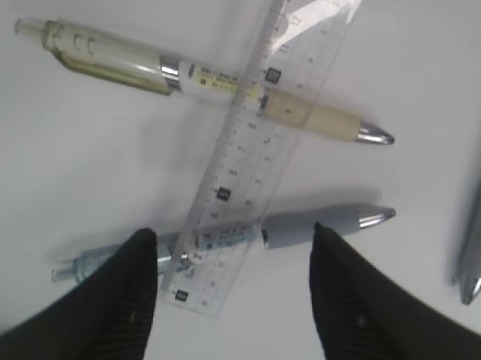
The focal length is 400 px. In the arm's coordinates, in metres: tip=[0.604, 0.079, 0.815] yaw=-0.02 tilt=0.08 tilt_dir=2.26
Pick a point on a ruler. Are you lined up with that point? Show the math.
Ruler: at (316, 2)
Spot straight below the gripper: (239, 188)
Offset right in the image ≈ 0.028 m
Offset up in the image ≈ 0.074 m
Image right, in the arm's axes = (cos(yaw), sin(yaw)) = (cos(-0.02), sin(-0.02)) = (1.000, -0.020)
Image up, in the arm's axes = (-sin(yaw), cos(yaw)) = (0.020, 1.000)
Move = offset right × image right + offset up × image up = 0.028 × (1.000, -0.020) + 0.074 × (0.020, 1.000) = (0.029, 0.073) m
Goal = tip + move = (0.604, 0.079) + (0.029, 0.073) = (0.633, 0.152) m
Distance to move = √(0.029² + 0.073²) = 0.079 m
Lined up (within 0.02 m)? 0.079 ≥ 0.02, so no
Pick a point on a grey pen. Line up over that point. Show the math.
Grey pen: at (286, 229)
Spot straight below the gripper: (239, 188)
Offset right in the image ≈ 0.020 m
Offset up in the image ≈ -0.016 m
Image right, in the arm's axes = (cos(yaw), sin(yaw)) = (cos(-0.02), sin(-0.02)) = (1.000, -0.020)
Image up, in the arm's axes = (-sin(yaw), cos(yaw)) = (0.020, 1.000)
Move = offset right × image right + offset up × image up = 0.020 × (1.000, -0.020) + (-0.016) × (0.020, 1.000) = (0.020, -0.016) m
Goal = tip + move = (0.604, 0.079) + (0.020, -0.016) = (0.624, 0.063) m
Distance to move = √(0.020² + (-0.016)²) = 0.026 m
Lined up before the move (within 0.02 m)? 0.026 ≥ 0.02, so no
